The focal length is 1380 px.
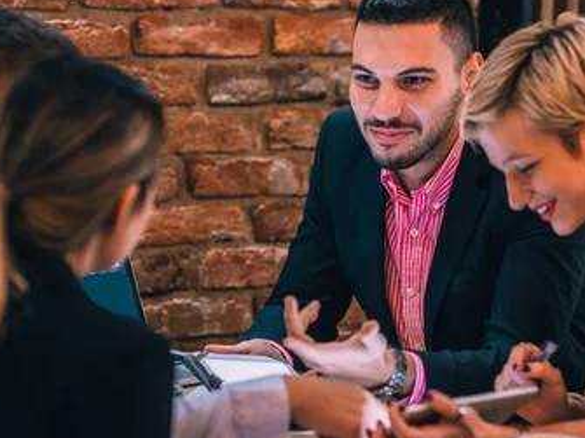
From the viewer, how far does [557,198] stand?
1.85m

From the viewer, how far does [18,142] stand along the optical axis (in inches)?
50.8

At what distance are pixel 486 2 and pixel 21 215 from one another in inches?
85.9

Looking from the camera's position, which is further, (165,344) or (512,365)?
(512,365)

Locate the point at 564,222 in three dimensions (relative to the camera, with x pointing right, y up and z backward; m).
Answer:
(0.37, 0.00, -1.86)

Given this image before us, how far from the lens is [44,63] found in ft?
4.39

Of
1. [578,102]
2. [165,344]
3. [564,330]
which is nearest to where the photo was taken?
[165,344]

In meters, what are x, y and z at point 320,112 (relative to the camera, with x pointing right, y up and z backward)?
(0.06, 0.25, -3.18)

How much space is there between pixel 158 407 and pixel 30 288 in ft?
0.54

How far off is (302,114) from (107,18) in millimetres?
496

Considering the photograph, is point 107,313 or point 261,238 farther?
point 261,238

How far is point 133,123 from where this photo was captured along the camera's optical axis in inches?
51.9

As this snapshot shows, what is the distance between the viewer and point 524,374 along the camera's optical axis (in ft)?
6.09

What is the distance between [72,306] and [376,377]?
2.66 feet

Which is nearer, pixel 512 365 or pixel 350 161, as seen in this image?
pixel 512 365

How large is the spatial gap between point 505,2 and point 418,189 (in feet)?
2.93

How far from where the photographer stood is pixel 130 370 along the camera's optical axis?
1.21 meters

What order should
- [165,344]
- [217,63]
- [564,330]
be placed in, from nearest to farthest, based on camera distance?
[165,344], [564,330], [217,63]

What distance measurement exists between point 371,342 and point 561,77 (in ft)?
1.49

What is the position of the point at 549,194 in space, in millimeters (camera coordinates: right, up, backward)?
(347, 33, -1852)

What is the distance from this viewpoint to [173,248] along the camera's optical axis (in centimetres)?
310

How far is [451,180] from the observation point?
255cm

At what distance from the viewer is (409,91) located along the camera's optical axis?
8.27ft
